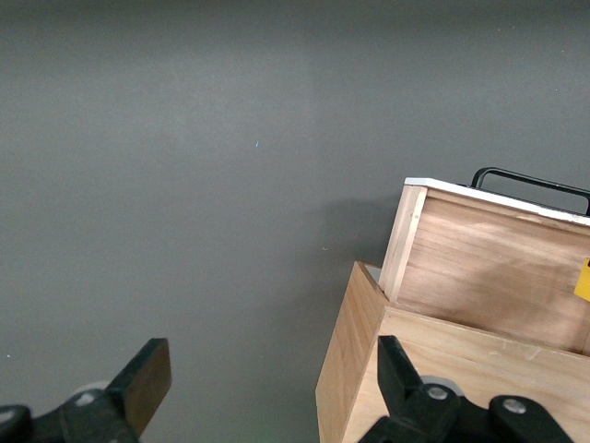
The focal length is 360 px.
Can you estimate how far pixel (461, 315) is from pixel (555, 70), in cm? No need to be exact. Best guess: 42 cm.
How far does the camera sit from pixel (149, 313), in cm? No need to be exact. 63 cm or so.
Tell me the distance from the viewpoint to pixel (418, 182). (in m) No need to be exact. Its depth is about 0.42 m.
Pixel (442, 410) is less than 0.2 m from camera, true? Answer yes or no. Yes
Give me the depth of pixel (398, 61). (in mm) I'd estimate 554 mm.
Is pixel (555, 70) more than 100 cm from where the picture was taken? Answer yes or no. No
